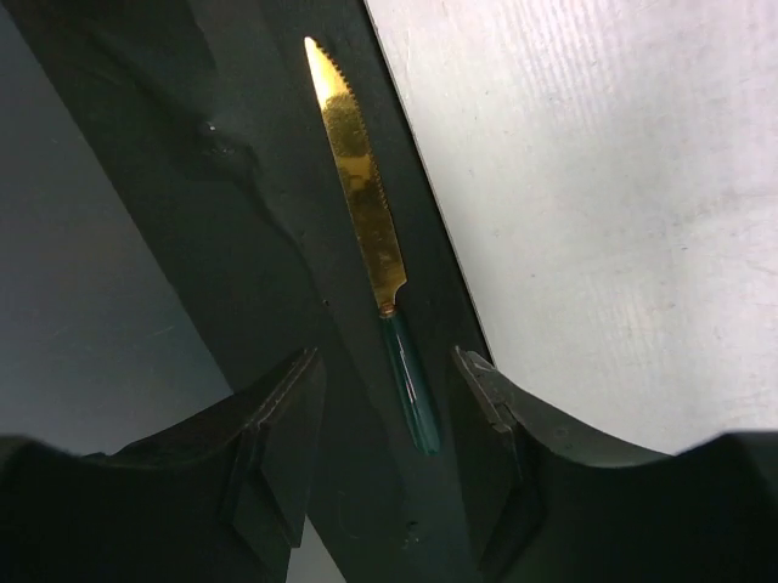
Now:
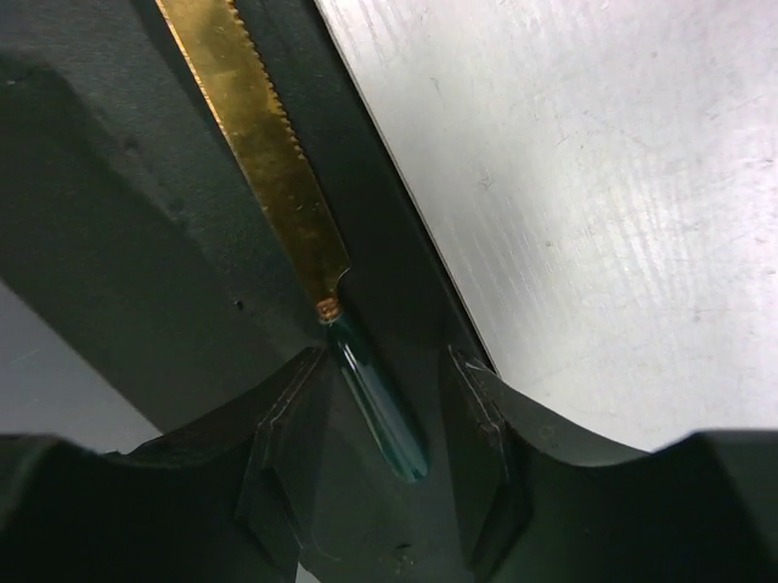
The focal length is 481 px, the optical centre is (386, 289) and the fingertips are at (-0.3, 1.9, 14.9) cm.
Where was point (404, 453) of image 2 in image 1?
[423, 430]
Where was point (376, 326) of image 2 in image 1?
[417, 325]
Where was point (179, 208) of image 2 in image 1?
[302, 233]
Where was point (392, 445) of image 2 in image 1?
[415, 420]
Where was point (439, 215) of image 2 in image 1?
[466, 253]
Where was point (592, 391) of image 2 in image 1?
[570, 385]
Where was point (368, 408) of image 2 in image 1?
[404, 387]
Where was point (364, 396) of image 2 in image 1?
[402, 378]
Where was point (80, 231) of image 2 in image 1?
[233, 244]
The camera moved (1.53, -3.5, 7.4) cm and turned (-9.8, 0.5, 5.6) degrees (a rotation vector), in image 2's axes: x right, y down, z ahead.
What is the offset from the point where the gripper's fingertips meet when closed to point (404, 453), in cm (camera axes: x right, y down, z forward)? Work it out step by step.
In image 1: (423, 430)
Lens distortion: small
Corrected for the turn = (423, 430) rotated by (9.8, -0.5, -5.6) degrees = (427, 340)
Shift in y = 340 − 453 = -113 px
Pixels from centre = 340 − 289 = 51 px
Depth = (focal length × move down − pixels from centre × move ahead) ÷ shift = (481 × (-3.5) − 51 × 7.4) ÷ (-113) = (-1683.5 − 377.4) ÷ (-113) = -2060.9 ÷ (-113) = 18.2 cm
Right of the camera = (x − centre x) × depth ÷ focal length = (404 − 386) × 18.2 ÷ 481 = 0.7 cm
Down from the camera = (y − centre y) × depth ÷ focal length = (453 − 289) × 18.2 ÷ 481 = 6.2 cm
Offset = (right, down, depth) − fingertips = (0.7, 6.2, 18.2) − (-0.3, 1.9, 14.9) = (1.0, 4.3, 3.3) cm
Is that point where the fingertips would close? no
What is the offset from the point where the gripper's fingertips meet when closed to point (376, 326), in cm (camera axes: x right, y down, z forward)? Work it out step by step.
In image 1: (417, 325)
Lens distortion: small
Corrected for the turn = (417, 325) rotated by (9.8, -0.5, -5.6) degrees = (412, 240)
Shift in y = 240 − 326 = -86 px
Pixels from centre = 240 − 289 = -49 px
Depth = (focal length × move down − pixels from centre × move ahead) ÷ shift = (481 × (-3.5) − (-49) × 7.4) ÷ (-86) = (-1683.5 − (-362.6)) ÷ (-86) = -1320.9 ÷ (-86) = 15.4 cm
Right of the camera = (x − centre x) × depth ÷ focal length = (376 − 386) × 15.4 ÷ 481 = -0.3 cm
Down from the camera = (y − centre y) × depth ÷ focal length = (326 − 289) × 15.4 ÷ 481 = 1.2 cm
Offset = (right, down, depth) − fingertips = (-0.3, 1.2, 15.4) − (-0.3, 1.9, 14.9) = (0.0, -0.7, 0.5) cm
Is that point where the fingertips would close? maybe
